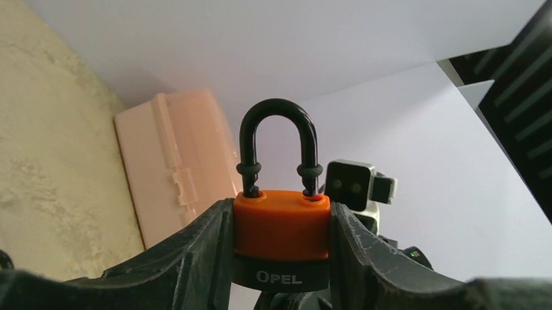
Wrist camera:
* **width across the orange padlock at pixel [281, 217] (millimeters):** 38
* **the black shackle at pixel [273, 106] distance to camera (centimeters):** 12.4
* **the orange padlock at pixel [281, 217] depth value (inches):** 4.9
